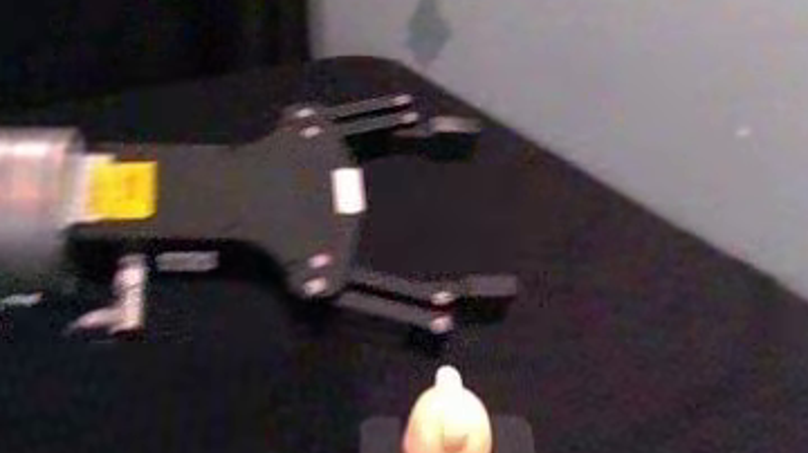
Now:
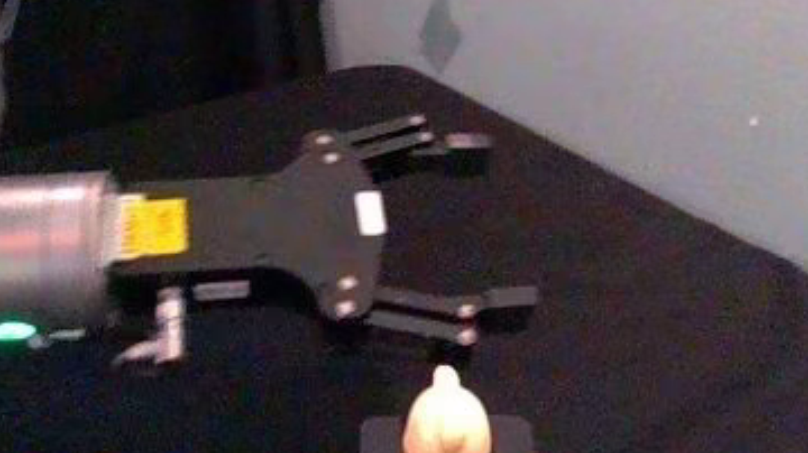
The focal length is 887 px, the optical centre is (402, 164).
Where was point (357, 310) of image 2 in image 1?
[329, 290]
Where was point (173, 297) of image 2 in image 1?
[135, 264]
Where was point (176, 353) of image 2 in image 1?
[133, 322]
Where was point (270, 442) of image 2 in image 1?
[228, 428]
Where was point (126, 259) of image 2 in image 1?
[88, 221]
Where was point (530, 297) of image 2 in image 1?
[509, 287]
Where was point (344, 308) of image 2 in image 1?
[315, 287]
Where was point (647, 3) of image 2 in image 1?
[641, 6]
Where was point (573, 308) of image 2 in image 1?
[548, 309]
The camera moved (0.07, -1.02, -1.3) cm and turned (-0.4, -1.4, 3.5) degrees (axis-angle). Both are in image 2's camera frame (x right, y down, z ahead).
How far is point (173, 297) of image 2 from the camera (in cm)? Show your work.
Same point in image 1: (135, 264)
Lens distortion: small
With the camera's turn undone = (135, 264) rotated by (0.4, 1.4, -3.5) degrees = (165, 272)
Shift in y = 272 − 297 = -25 px
Pixels from centre = 272 − 164 = 108 px
Depth = (focal length × move down − pixels from centre × move ahead) ÷ shift = (887 × (-1.02) − 108 × (-1.3)) ÷ (-25) = (-904.74 − (-140.4)) ÷ (-25) = -764.34 ÷ (-25) = 30.6 cm
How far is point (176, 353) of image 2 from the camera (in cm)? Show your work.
Same point in image 1: (133, 322)
Lens distortion: small
With the camera's turn undone = (133, 322) rotated by (0.4, 1.4, -3.5) degrees = (167, 330)
Shift in y = 330 − 353 = -23 px
Pixels from centre = 330 − 164 = 166 px
Depth = (focal length × move down − pixels from centre × move ahead) ÷ shift = (887 × (-1.02) − 166 × (-1.3)) ÷ (-23) = (-904.74 − (-215.8)) ÷ (-23) = -688.94 ÷ (-23) = 30.0 cm
